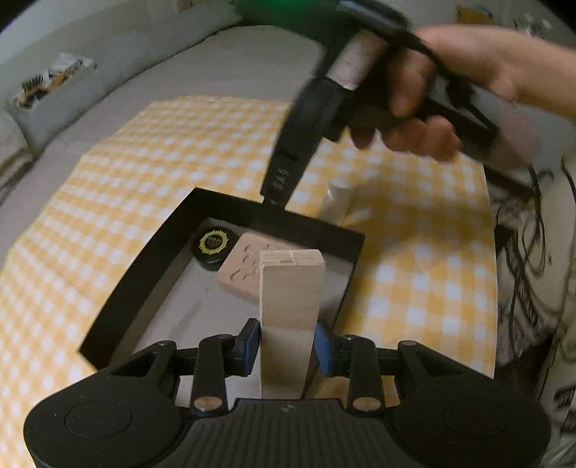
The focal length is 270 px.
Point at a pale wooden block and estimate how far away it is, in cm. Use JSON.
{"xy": [291, 275], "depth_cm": 12.1}
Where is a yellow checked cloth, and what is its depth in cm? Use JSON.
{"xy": [424, 280], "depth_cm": 25.8}
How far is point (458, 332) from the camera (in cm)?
22.4
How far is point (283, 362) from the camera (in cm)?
14.3
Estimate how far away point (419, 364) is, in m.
0.079
